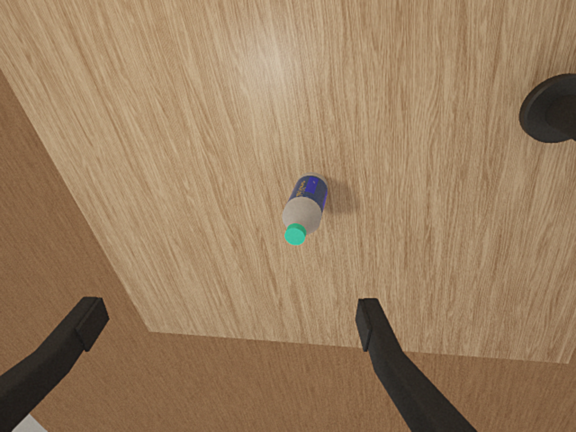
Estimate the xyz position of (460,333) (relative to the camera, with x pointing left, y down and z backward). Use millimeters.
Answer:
(-378, 258, -690)

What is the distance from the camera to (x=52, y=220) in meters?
2.12

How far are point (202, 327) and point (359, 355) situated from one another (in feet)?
5.15

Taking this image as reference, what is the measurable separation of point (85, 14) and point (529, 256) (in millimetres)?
864

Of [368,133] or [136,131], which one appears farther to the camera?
[136,131]

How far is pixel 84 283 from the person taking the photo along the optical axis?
2410mm

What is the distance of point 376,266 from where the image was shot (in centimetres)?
64.7

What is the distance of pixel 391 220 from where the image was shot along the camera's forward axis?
23.04 inches

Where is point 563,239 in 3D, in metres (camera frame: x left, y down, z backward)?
(-0.468, 0.040, -0.533)

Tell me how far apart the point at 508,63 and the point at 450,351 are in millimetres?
603

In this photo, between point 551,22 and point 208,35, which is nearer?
point 551,22

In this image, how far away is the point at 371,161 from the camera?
0.54 metres

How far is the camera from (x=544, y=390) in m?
1.92

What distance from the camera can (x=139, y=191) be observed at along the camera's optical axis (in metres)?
0.68

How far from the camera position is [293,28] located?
0.46 metres

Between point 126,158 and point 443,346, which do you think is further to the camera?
point 443,346

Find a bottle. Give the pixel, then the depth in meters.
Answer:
[305, 207], 0.471 meters

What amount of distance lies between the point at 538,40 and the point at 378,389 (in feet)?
7.90
